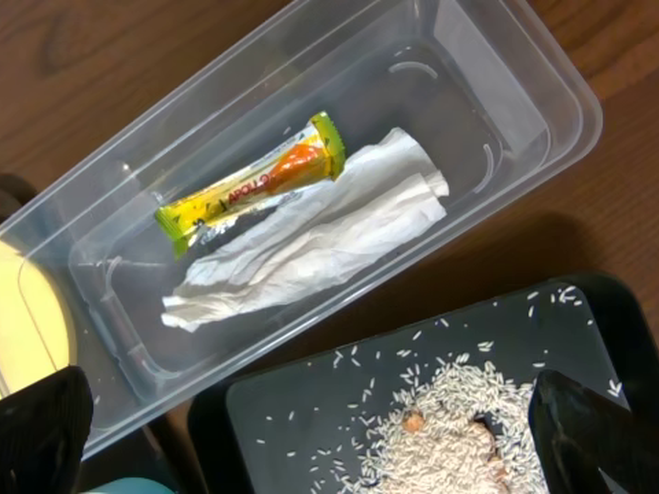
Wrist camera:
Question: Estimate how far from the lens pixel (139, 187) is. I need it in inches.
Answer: About 12.4 inches from the camera.

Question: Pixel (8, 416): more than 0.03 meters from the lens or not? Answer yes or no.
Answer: Yes.

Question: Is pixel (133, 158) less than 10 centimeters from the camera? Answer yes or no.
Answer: No.

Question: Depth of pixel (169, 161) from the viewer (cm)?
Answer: Estimated at 31.5 centimeters.

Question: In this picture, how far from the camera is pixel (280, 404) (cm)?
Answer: 31.2 centimeters from the camera.

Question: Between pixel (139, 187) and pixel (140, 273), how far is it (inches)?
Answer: Close to 2.6 inches.

